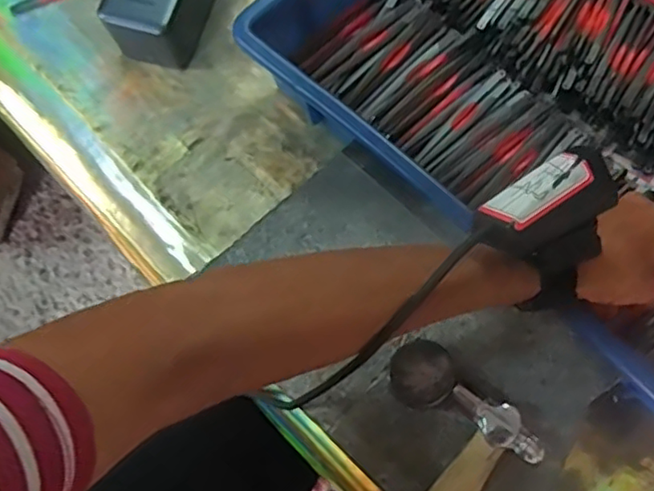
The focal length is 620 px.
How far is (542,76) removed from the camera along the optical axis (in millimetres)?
440

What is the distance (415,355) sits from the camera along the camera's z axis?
0.355 metres

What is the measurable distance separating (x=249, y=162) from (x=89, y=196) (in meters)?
0.123

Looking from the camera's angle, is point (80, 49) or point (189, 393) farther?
point (80, 49)

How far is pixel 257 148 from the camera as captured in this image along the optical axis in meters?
0.484

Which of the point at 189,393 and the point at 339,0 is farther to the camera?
the point at 339,0

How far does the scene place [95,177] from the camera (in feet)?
1.660

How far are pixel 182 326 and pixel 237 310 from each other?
0.022m

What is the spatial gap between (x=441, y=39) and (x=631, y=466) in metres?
0.332

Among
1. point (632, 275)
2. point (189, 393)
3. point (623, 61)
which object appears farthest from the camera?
point (623, 61)

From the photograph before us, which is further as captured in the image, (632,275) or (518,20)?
(518,20)

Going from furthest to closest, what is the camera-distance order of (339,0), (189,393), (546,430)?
(339,0), (546,430), (189,393)

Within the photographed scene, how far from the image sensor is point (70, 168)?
514mm

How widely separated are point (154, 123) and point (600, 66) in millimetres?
337

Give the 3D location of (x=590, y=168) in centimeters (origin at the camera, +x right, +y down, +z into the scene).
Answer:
(12.8, -3.7, 28.3)

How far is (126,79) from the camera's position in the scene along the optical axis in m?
0.510

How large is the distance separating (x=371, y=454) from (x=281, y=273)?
0.145 metres

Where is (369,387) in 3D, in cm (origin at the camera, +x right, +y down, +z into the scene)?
(2.8, 8.4, 37.2)

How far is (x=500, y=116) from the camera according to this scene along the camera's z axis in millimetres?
438

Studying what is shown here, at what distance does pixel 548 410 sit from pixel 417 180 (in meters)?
0.168

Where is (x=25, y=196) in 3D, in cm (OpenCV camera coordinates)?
(-46.4, -7.8, 108.7)

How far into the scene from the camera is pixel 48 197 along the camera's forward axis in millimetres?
1083

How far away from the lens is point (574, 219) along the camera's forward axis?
0.284 m
